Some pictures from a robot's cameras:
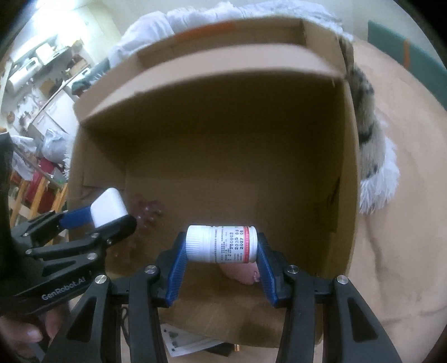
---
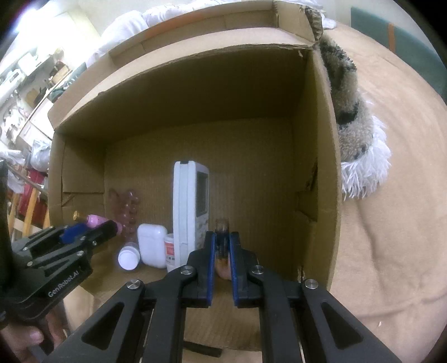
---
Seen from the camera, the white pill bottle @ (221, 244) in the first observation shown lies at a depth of 0.103 m.
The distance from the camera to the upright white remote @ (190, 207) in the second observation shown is 0.146 m.
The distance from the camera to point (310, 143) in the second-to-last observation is 0.169 m.
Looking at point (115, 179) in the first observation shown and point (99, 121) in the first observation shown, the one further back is point (115, 179) in the first observation shown.
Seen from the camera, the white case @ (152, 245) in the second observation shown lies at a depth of 0.183 m.
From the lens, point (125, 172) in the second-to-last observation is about 0.246 m away.
